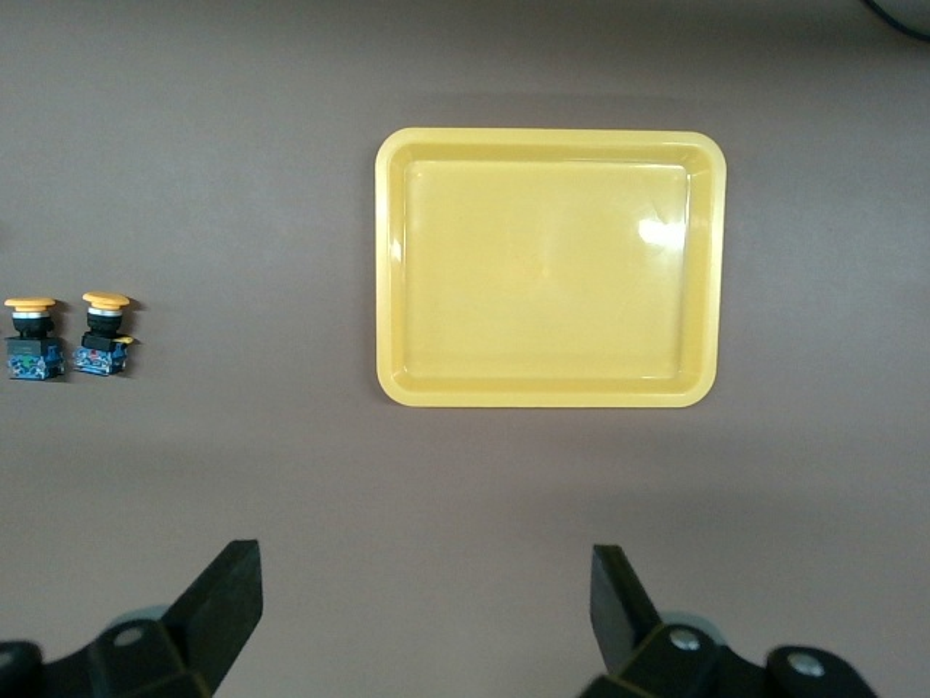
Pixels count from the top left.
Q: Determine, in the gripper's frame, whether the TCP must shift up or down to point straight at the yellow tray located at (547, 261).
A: up
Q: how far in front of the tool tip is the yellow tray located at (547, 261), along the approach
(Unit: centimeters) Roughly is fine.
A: 42 cm
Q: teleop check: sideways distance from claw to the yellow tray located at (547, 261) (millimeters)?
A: 94 mm right
